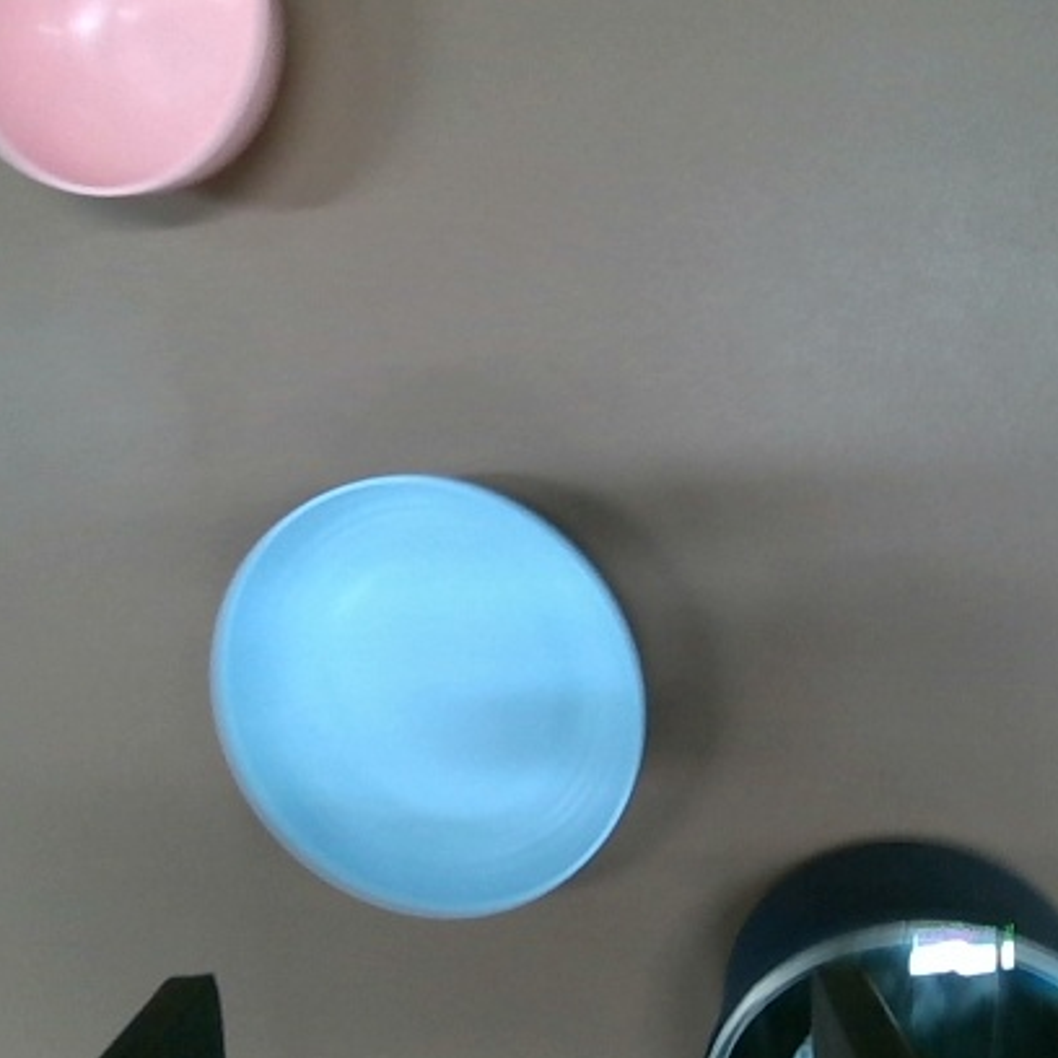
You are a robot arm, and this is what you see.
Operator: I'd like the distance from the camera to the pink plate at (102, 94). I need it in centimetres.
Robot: That's 41.9 centimetres.
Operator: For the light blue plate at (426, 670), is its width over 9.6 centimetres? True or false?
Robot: true
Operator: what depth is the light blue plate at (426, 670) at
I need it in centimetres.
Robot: Estimated at 46.1 centimetres.
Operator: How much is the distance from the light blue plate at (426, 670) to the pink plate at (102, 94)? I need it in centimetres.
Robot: approx 28.1 centimetres
